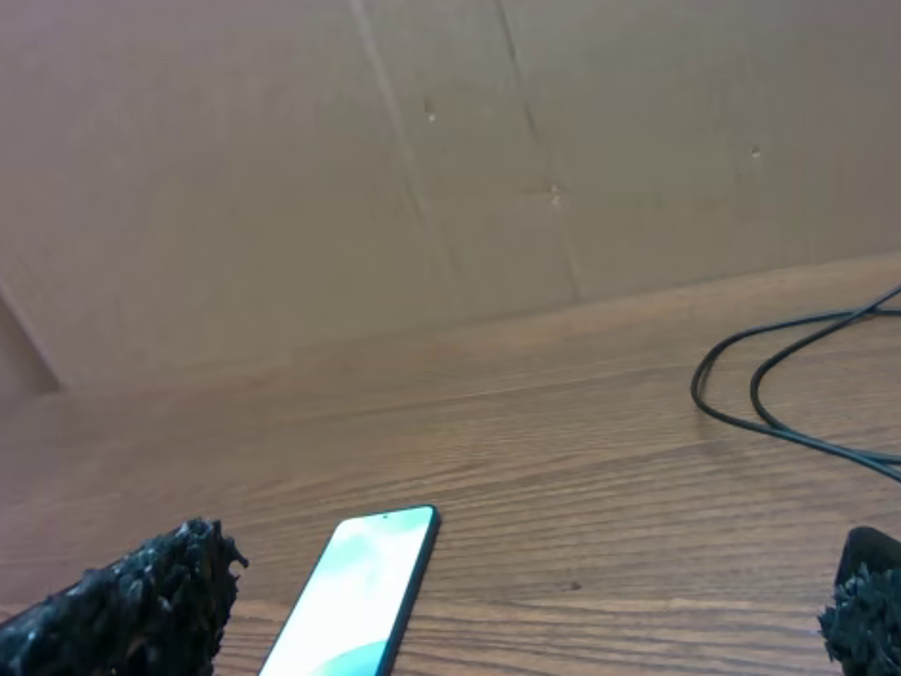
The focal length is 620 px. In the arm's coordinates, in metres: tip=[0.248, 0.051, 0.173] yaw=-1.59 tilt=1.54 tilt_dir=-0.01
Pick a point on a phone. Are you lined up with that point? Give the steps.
Phone: at (359, 591)
Spot straight below the gripper: below the picture
Offset right in the picture ≈ -0.163 m
Offset up in the picture ≈ 0.183 m
Picture right, in the arm's axes = (cos(yaw), sin(yaw)) = (cos(-1.59), sin(-1.59)) = (-0.019, -1.000)
Picture up, in the arm's axes = (-sin(yaw), cos(yaw)) = (1.000, -0.019)
Move = offset right × picture right + offset up × picture up = -0.163 × (-0.019, -1.000) + 0.183 × (1.000, -0.019) = (0.186, 0.160) m
New position = tip + move = (0.248, 0.051) + (0.186, 0.160) = (0.434, 0.211) m
Distance to move = √(0.186² + 0.160²) = 0.245 m
Lined up (within 0.02 m)? 0.245 ≥ 0.02, so no
